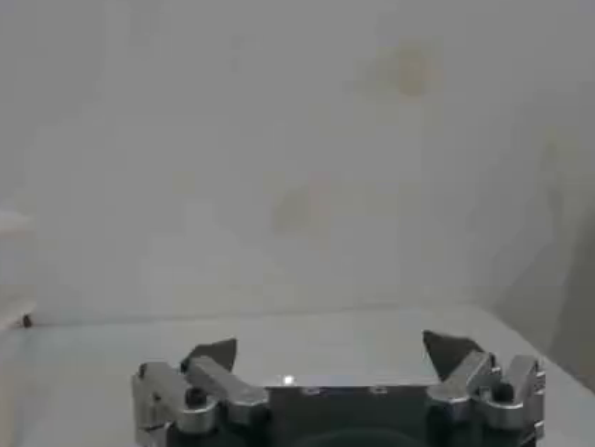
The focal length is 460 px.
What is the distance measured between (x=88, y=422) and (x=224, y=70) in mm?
408

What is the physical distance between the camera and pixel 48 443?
0.378m

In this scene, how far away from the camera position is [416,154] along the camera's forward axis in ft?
1.971

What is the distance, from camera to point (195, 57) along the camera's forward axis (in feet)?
1.850

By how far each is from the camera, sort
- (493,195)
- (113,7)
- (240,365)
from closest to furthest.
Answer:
(240,365), (113,7), (493,195)

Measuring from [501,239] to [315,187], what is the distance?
0.882 feet

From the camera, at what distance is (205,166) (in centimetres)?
59.1

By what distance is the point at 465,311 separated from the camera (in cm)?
60.7

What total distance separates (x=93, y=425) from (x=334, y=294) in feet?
1.098

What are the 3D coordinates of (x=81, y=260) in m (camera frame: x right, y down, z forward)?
(-0.282, 0.049, 0.607)

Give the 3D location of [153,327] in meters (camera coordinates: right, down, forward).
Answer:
(-0.187, 0.135, 0.603)

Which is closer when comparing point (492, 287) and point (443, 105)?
point (443, 105)

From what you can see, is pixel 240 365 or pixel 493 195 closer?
pixel 240 365

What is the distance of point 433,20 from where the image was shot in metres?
0.569

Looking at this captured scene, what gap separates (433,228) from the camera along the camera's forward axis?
62.1 centimetres

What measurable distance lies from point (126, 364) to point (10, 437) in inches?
5.64

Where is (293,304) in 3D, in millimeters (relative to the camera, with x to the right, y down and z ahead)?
(-5, 112, 632)

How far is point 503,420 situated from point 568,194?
60.4 centimetres

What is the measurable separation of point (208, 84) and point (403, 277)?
1.180 ft

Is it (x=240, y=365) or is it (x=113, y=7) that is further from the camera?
(x=113, y=7)

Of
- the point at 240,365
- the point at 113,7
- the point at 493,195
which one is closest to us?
the point at 240,365

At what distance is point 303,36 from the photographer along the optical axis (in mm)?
565

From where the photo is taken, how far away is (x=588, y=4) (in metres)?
0.574
